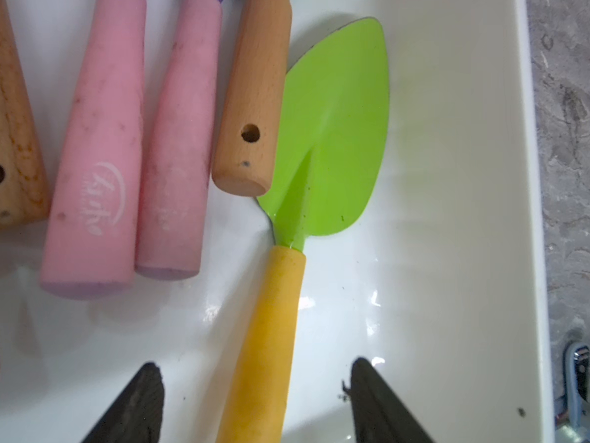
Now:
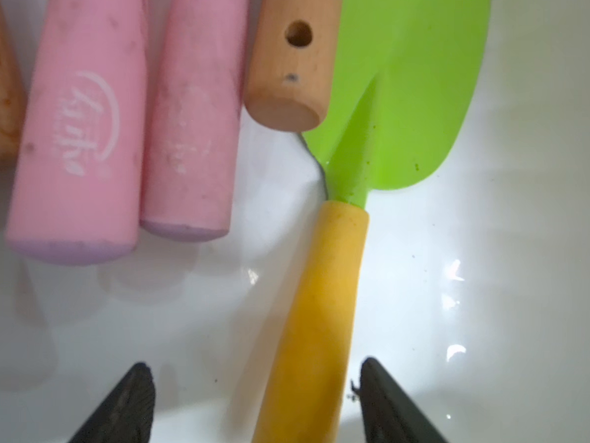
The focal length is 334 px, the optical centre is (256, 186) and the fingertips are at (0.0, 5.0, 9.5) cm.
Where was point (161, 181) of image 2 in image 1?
[151, 236]
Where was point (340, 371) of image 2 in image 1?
[286, 381]
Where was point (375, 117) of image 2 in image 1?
[309, 181]
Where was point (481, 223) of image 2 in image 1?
[390, 260]
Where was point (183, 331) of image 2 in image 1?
[158, 355]
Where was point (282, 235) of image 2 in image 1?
[239, 273]
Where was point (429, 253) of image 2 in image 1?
[355, 285]
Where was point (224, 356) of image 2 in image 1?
[191, 376]
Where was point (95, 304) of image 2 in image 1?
[84, 335]
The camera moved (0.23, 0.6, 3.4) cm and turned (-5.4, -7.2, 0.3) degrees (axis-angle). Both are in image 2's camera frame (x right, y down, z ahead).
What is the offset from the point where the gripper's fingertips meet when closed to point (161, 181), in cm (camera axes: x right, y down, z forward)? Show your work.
Match in image 1: (151, 236)
Lens distortion: small
Corrected for the turn = (151, 236) rotated by (5.4, 7.2, -0.3) degrees = (197, 204)
Disparity in x = 197 − 161 = 36 px
Pixels from centre = 197 − 256 = -59 px
Depth = (focal length × move right − pixels from centre × move ahead) / disparity = (334 × 0.23 − (-59) × 3.4) / 36 = (76.82 − (-200.6)) / 36 = 277.42 / 36 = 7.7 cm
Right of the camera = (x − centre x) × depth / focal length = (161 − 256) × 7.7 / 334 = -2.2 cm
Down from the camera = (y − centre y) × depth / focal length = (181 − 186) × 7.7 / 334 = -0.1 cm
From the fingertips = (right, down, depth) − fingertips = (-2.2, -0.1, 7.7) − (0.0, 5.0, 9.5) = (-2.2, -5.1, -1.8) cm
Between the fingers? no
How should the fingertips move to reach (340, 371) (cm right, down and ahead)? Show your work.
Match in image 1: (286, 381)
Lens distortion: small, but non-square pixels can throw off triangulation
Depth by eye ≈ 10.5 cm
Right of the camera ≈ 2.7 cm
Down from the camera ≈ 5.5 cm
From the fingertips = (right, down, depth) − fingertips = (2.7, 5.5, 10.5) − (0.0, 5.0, 9.5) = (2.7, 0.5, 1.0) cm
Between the fingers? maybe
